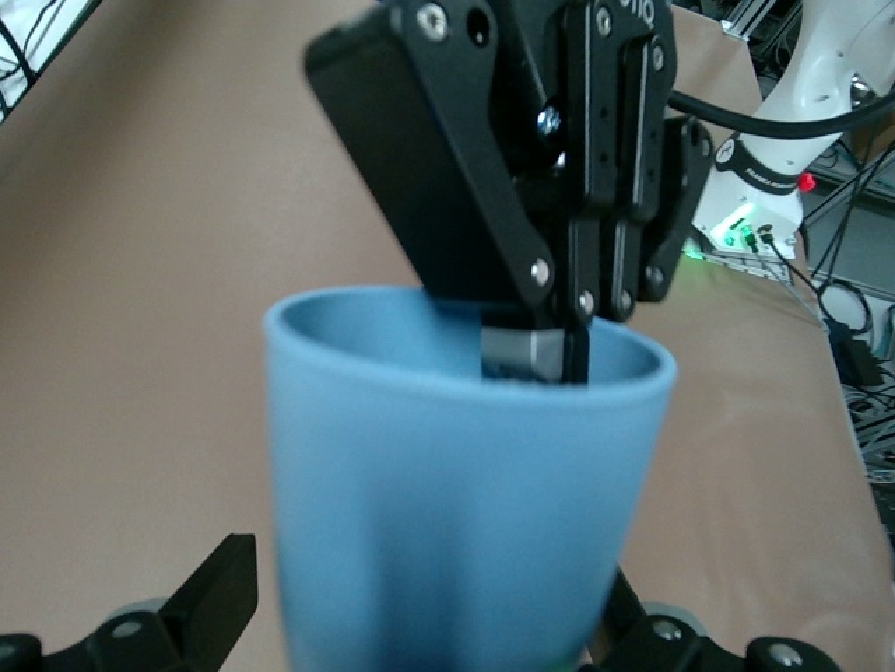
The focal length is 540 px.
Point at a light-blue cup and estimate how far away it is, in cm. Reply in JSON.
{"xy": [455, 507], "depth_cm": 10.2}
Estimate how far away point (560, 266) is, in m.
0.139
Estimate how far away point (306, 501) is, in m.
0.112
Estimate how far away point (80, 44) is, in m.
0.736
